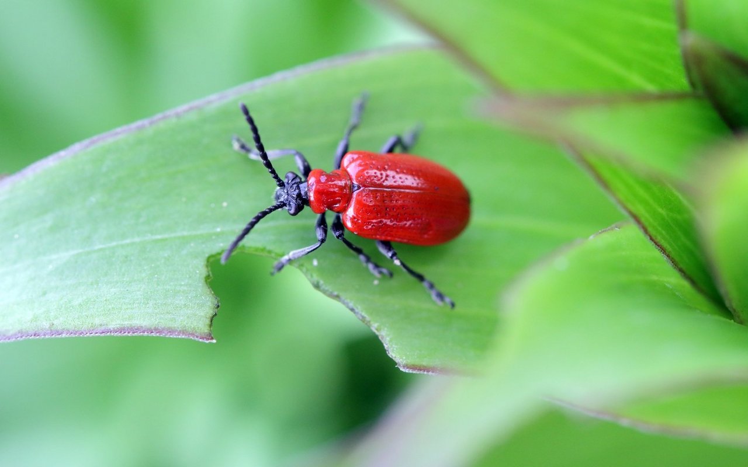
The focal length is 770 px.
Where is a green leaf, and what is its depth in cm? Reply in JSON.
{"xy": [573, 350], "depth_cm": 2.7}
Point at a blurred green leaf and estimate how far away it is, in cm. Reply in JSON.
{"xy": [623, 127], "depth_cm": 2.8}
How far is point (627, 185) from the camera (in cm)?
3.3
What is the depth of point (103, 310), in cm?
4.2
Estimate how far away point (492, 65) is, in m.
0.032
